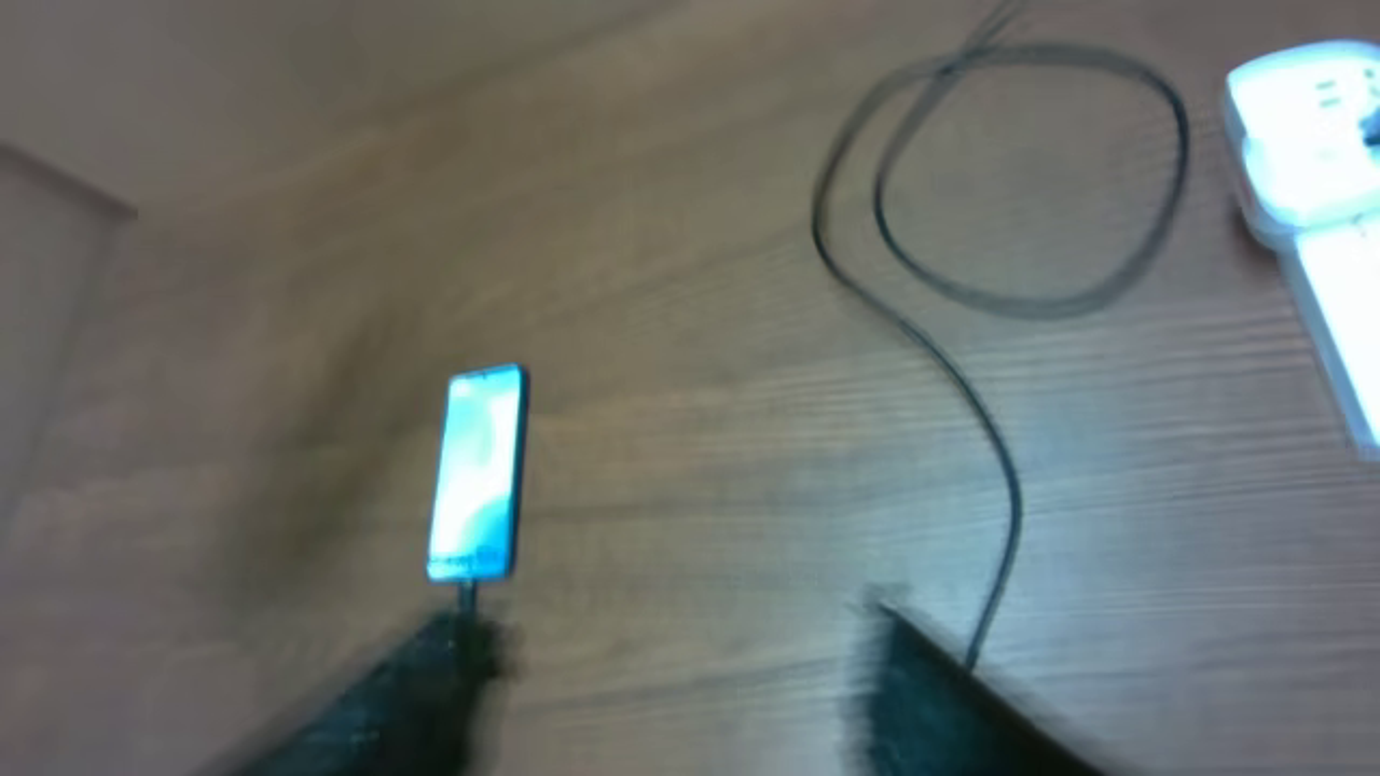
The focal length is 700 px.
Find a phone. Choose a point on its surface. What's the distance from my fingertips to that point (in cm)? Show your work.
Where the fingertips would meet: at (682, 641), depth ≈ 9.5 cm
Phone: at (486, 397), depth ≈ 54.4 cm
Ahead = object depth - fingertip depth = 54.4 - 9.5 = 44.9 cm
Right of the fingertips ≈ -15.4 cm
Down from the fingertips ≈ -2.5 cm
Straight-line distance = sqrt(ahead^2 + right^2 + down^2) = sqrt(44.9^2 + (-15.4)^2 + (-2.5)^2) = 47.5 cm
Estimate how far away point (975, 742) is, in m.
0.062
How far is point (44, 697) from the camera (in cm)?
67.6
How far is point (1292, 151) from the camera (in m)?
0.319
